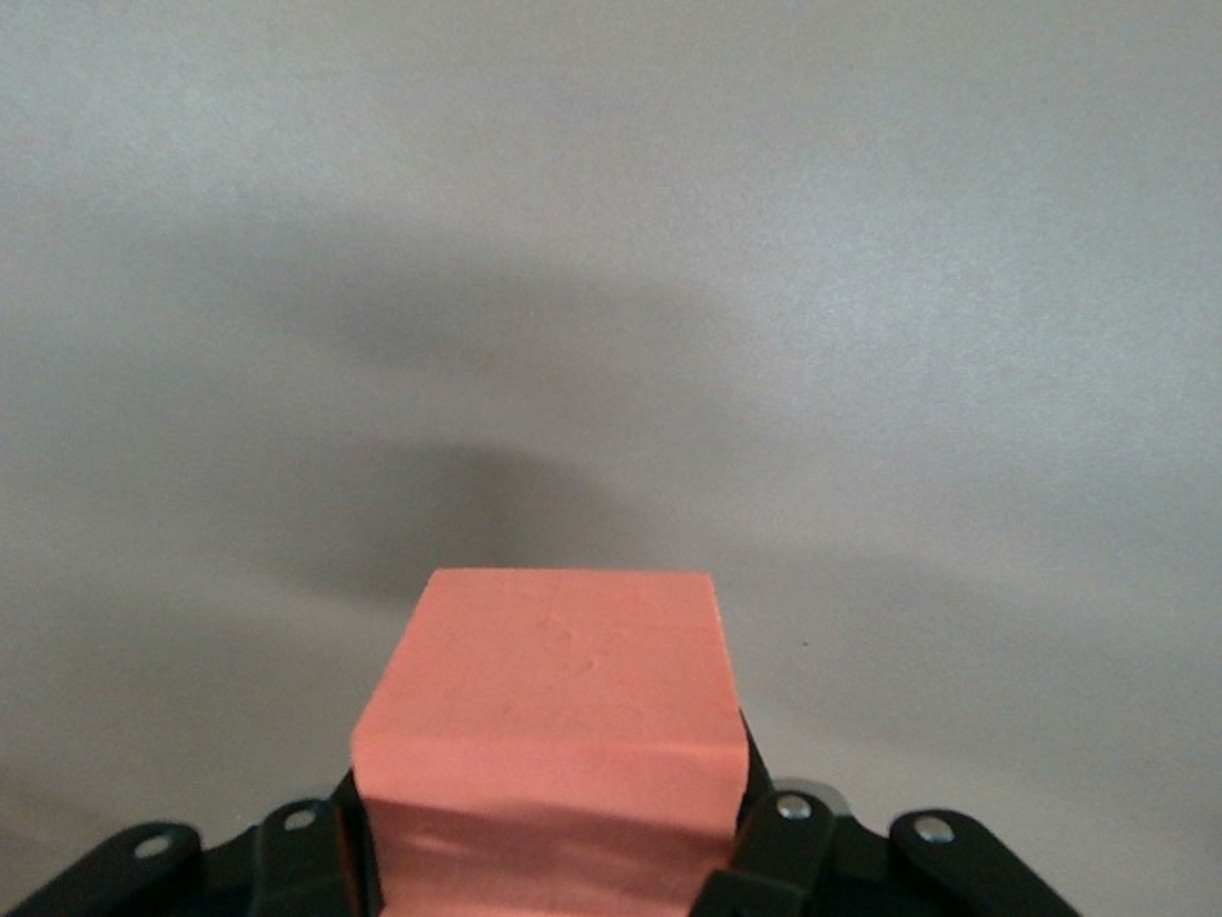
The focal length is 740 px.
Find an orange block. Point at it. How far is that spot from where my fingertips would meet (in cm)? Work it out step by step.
Where the fingertips would meet: pixel (566, 730), depth ≈ 16.4 cm
Orange block: pixel (548, 744), depth ≈ 11.2 cm
Ahead = object depth - fingertip depth = 11.2 - 16.4 = -5.2 cm
Right of the fingertips ≈ 0.1 cm
Down from the fingertips ≈ -1.7 cm
Distance = √(ahead² + right² + down²) = √((-5.2)² + 0.1² + (-1.7)²) = 5.5 cm
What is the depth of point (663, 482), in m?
0.287
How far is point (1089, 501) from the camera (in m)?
0.275
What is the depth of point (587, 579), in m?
0.162
